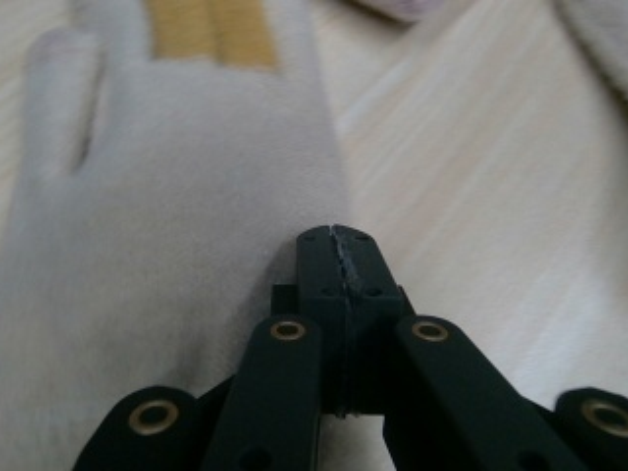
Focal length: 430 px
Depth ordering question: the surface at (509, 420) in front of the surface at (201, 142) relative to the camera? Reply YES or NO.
YES
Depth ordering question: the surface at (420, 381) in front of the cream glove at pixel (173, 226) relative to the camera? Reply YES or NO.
YES
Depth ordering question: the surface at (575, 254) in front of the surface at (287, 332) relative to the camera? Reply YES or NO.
NO
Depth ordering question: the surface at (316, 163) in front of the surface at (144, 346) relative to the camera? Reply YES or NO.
NO
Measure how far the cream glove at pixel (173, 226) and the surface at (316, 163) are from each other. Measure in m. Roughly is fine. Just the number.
0.05
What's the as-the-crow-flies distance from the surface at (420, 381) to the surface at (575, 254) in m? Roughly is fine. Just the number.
0.09
